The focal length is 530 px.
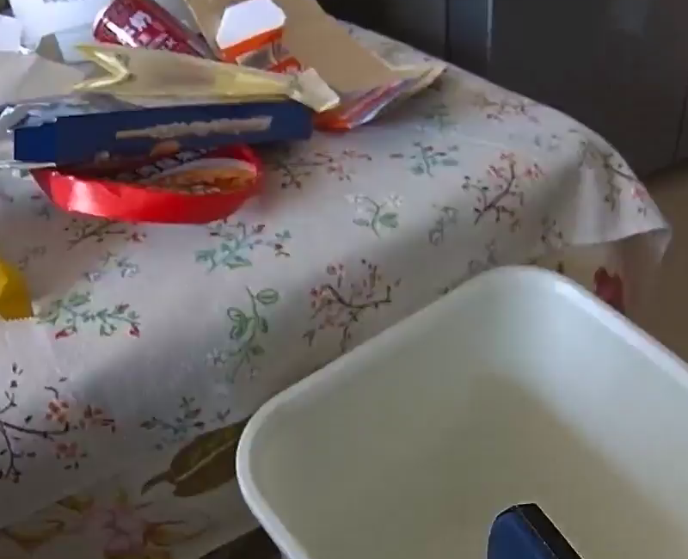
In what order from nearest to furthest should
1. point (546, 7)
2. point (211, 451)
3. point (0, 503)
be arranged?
point (0, 503) → point (211, 451) → point (546, 7)

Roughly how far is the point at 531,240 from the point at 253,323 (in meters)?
0.200

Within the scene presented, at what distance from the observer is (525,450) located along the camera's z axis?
1.348 feet

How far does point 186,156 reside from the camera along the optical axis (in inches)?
13.28

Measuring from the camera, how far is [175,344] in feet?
0.876

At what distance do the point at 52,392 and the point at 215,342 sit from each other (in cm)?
7.8

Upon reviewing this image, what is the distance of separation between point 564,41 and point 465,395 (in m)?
0.506

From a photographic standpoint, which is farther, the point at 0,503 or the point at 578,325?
the point at 578,325

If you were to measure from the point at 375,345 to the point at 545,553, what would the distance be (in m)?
0.240

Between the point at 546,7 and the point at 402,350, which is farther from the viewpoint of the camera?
the point at 546,7

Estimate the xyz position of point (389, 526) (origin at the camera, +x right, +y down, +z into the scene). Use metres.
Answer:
(0.036, 0.167, 0.395)

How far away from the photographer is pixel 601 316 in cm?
33.0

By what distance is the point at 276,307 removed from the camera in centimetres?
28.9

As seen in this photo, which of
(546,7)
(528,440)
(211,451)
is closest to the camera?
(211,451)

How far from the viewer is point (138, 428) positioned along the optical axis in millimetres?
269

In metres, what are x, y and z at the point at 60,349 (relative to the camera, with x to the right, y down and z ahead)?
(-0.129, 0.032, 0.257)

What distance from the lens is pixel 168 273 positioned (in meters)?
0.297

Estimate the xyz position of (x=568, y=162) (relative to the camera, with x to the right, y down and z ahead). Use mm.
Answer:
(150, -76, 380)

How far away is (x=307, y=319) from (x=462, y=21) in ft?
1.513

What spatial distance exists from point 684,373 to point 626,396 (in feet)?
0.148

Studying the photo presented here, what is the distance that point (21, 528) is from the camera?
0.829ft

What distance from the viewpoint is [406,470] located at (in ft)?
1.260
